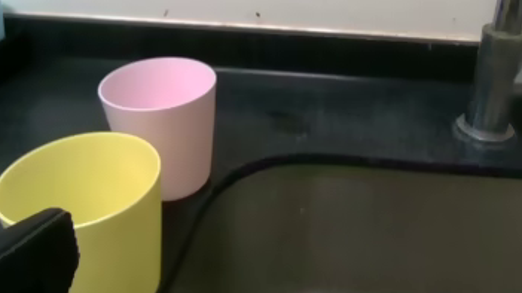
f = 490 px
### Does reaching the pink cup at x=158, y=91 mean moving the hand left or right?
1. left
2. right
1

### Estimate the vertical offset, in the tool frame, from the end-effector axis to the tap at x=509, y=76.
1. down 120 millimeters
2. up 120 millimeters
1

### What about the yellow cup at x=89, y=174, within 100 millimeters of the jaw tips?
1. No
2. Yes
1

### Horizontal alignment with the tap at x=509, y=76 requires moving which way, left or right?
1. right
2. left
1

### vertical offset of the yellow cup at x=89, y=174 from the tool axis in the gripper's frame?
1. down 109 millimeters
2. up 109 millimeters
1

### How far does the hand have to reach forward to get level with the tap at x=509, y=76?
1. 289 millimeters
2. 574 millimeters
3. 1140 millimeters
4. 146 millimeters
1

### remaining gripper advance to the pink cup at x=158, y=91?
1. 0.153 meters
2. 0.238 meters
2

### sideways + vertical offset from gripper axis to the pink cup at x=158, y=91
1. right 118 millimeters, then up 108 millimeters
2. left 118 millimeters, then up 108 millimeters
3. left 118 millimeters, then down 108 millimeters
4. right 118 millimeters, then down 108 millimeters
3

